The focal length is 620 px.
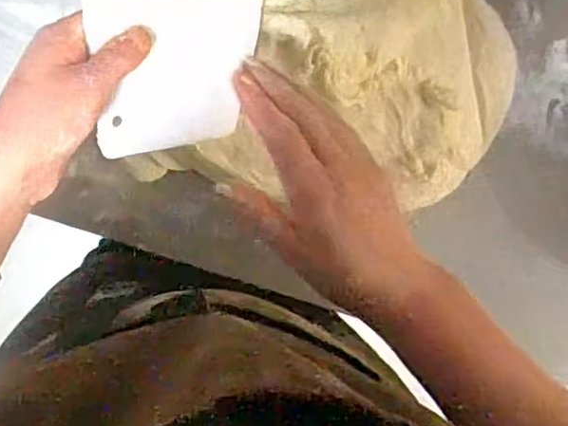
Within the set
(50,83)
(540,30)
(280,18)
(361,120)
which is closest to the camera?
(50,83)

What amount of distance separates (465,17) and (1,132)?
38.5 cm

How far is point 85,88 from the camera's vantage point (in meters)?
0.29

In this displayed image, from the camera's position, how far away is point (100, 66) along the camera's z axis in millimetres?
299

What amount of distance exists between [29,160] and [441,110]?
0.33 meters

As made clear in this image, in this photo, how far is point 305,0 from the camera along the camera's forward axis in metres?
0.44

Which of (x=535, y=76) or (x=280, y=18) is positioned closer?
(x=280, y=18)

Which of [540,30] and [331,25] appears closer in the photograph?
[331,25]

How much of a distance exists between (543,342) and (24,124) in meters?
0.53

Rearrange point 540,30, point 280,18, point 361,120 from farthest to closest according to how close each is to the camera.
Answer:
point 540,30
point 361,120
point 280,18

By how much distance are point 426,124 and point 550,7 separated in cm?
16.8

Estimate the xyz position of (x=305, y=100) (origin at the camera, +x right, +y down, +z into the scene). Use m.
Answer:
(0.011, -0.063, 0.344)

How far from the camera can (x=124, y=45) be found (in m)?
0.31

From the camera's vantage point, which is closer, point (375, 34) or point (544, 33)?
point (375, 34)

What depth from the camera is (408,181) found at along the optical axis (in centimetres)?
51.6

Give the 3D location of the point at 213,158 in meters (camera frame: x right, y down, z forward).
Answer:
(-0.057, -0.043, 0.492)

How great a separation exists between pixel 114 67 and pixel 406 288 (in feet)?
0.62

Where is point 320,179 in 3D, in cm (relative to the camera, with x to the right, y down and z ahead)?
(1.8, -1.7, 32.3)

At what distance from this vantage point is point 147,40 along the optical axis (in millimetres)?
326

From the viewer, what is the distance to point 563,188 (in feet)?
1.93

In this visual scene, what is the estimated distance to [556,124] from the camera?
22.70 inches

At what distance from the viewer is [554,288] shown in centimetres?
61.6

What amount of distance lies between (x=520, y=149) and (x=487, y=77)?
92 mm
